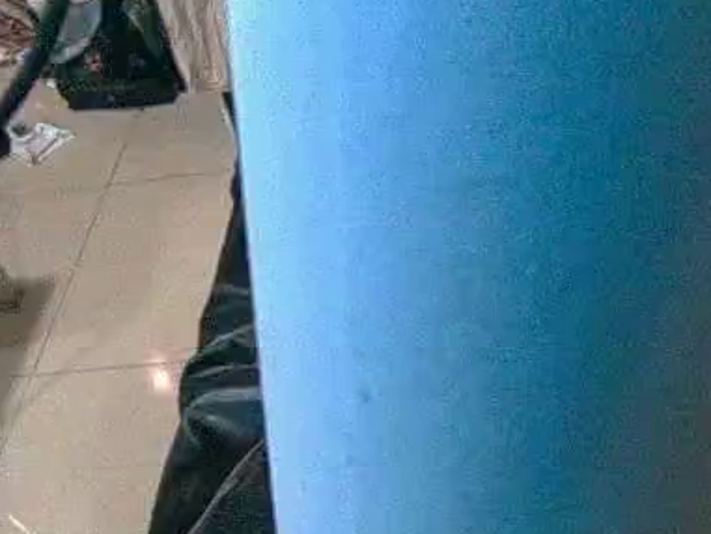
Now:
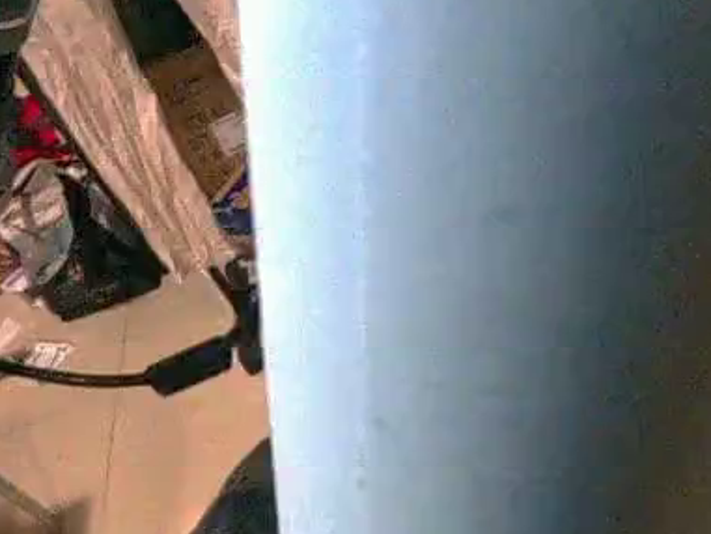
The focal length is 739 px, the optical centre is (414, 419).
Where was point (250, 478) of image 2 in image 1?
on the gripper
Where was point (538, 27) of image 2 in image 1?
out of view
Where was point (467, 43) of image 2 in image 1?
out of view
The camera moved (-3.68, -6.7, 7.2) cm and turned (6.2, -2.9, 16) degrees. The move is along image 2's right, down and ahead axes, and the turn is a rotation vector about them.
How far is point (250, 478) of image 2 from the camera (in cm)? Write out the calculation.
In image 1: it moves with the camera, so can't triangulate
Depth ≈ 8.2 cm
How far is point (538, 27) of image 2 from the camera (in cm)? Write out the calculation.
In image 1: out of view, so can't triangulate
Depth ≈ 3.8 cm
